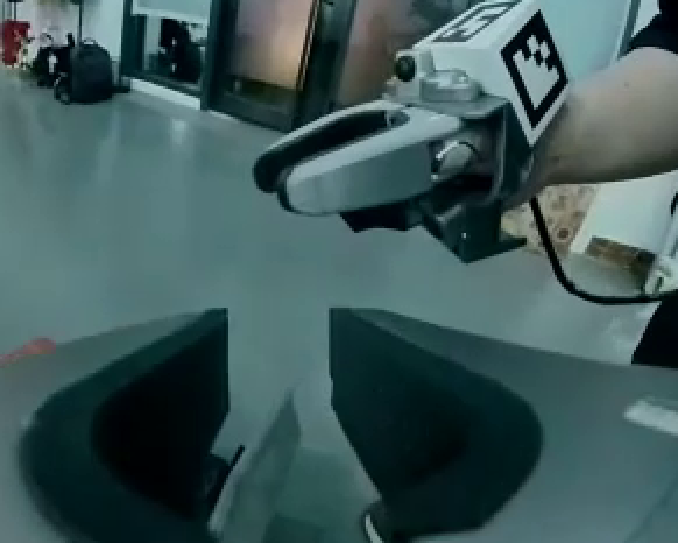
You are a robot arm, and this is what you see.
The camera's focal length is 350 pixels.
<question>Estimate how far pixel (199, 201) lies from pixel (537, 106) in the physical scene.</question>
<answer>Around 145.5 centimeters.</answer>
<question>Estimate how far pixel (180, 64) lies from pixel (332, 185) in the physical scene.</question>
<answer>Around 285.7 centimeters.</answer>
<question>Estimate how far pixel (31, 192) lies from pixel (187, 273) in the physical scene.</question>
<answer>Around 80.3 centimeters.</answer>
<question>Pixel (332, 185) is how far from the camera?</question>
<answer>Around 17.2 centimeters.</answer>
